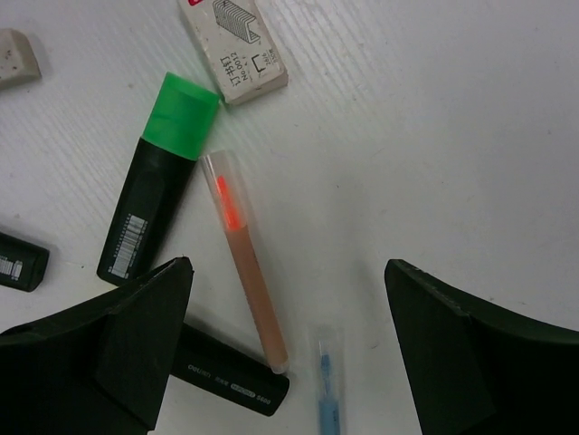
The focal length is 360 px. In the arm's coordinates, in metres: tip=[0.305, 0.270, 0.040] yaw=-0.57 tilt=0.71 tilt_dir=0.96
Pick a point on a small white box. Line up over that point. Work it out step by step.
Small white box: at (233, 38)
Spot straight below the gripper: (285, 246)
Error right in the image ≈ -0.022 m
Error up in the image ≈ 0.095 m
Image right, in the arm's axes = (cos(yaw), sin(yaw)) = (cos(-0.57), sin(-0.57)) = (0.842, -0.540)
Image up, in the arm's axes = (-sin(yaw), cos(yaw)) = (0.540, 0.842)
Move = error right * image right + error up * image up = -0.022 * (0.842, -0.540) + 0.095 * (0.540, 0.842) = (0.033, 0.092) m
New position = tip + move = (0.305, 0.270) + (0.033, 0.092) = (0.338, 0.362) m
Length of the move = sqrt(0.033^2 + 0.092^2) = 0.098 m
Lined up before moving (within 0.02 m)? 0.098 >= 0.02, so no
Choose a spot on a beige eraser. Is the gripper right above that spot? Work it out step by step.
Beige eraser: at (19, 65)
Spot straight below the gripper: (285, 246)
Error right in the image ≈ -0.117 m
Error up in the image ≈ 0.086 m
Image right, in the arm's axes = (cos(yaw), sin(yaw)) = (cos(-0.57), sin(-0.57)) = (0.842, -0.540)
Image up, in the arm's axes = (-sin(yaw), cos(yaw)) = (0.540, 0.842)
Move = error right * image right + error up * image up = -0.117 * (0.842, -0.540) + 0.086 * (0.540, 0.842) = (-0.052, 0.136) m
New position = tip + move = (0.305, 0.270) + (-0.052, 0.136) = (0.253, 0.406) m
Length of the move = sqrt((-0.052)^2 + 0.136^2) = 0.146 m
Lined up (within 0.02 m)? 0.146 >= 0.02, so no
